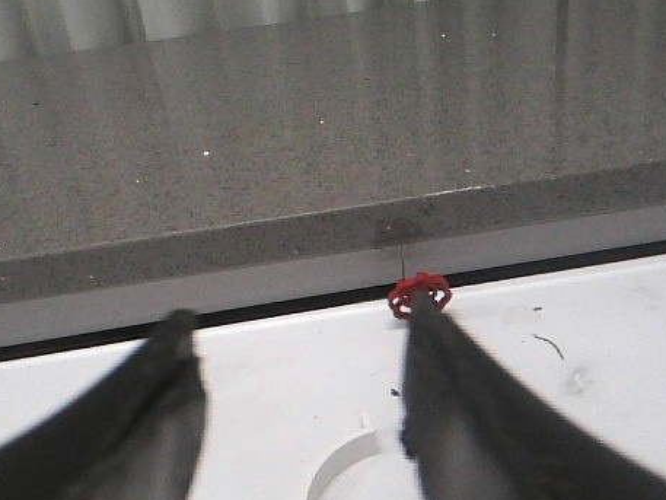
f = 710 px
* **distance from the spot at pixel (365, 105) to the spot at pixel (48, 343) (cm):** 39
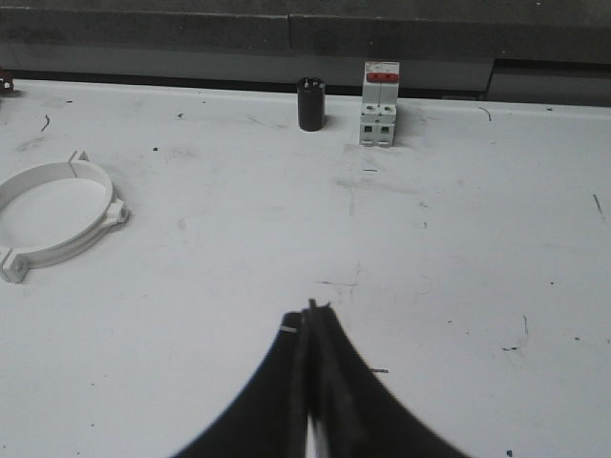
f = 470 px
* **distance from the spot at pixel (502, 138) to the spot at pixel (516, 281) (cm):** 19
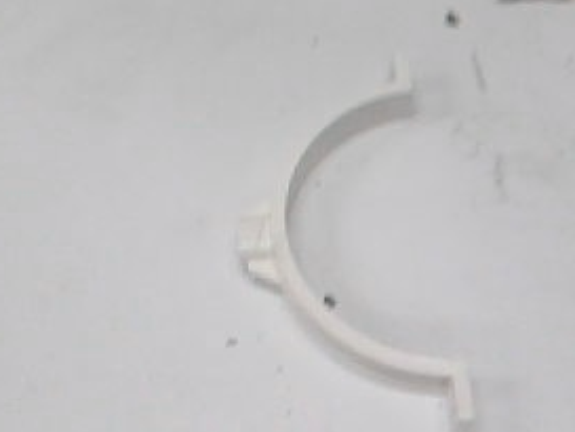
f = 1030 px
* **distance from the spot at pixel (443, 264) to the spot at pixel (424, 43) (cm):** 10
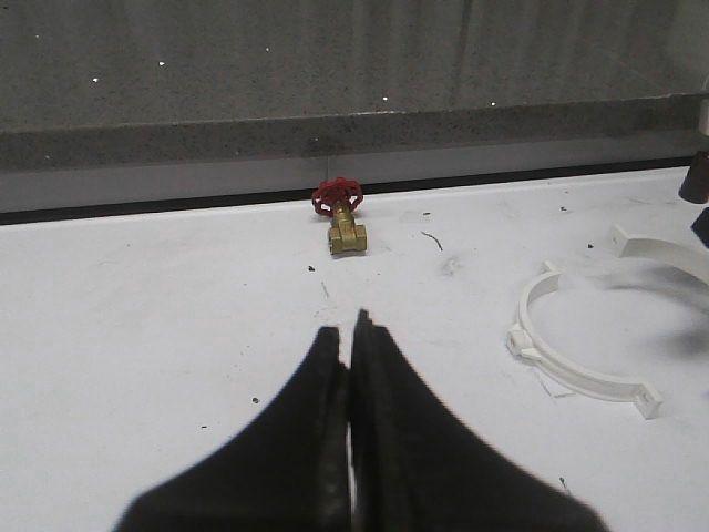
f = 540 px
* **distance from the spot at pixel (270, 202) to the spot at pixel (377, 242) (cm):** 13
